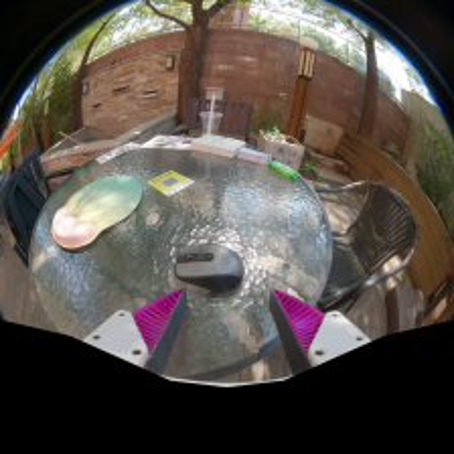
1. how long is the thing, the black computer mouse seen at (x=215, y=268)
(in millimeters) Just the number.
88
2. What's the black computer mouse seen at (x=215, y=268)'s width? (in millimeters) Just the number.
58
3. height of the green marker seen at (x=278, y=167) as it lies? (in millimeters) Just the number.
22
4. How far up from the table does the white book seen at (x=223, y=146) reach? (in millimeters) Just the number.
33
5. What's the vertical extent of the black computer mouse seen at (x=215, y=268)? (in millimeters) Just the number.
32
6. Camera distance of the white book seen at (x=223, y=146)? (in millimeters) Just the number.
526
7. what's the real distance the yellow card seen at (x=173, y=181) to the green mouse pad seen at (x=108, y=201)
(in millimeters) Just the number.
162
